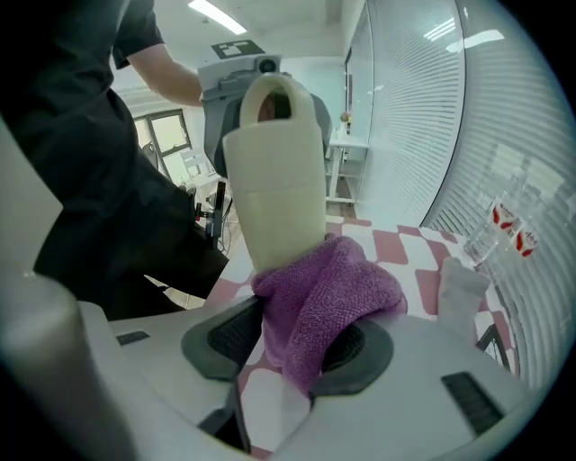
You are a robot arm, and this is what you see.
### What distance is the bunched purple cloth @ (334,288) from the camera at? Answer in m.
approx. 0.067 m

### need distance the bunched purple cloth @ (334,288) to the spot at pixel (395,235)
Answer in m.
approx. 0.273 m

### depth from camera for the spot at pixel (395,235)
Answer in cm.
approx. 24.5 cm

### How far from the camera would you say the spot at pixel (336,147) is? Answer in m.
approx. 1.252 m

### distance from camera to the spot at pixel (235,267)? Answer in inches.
approx. 8.4 in

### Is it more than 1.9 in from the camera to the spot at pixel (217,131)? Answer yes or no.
yes

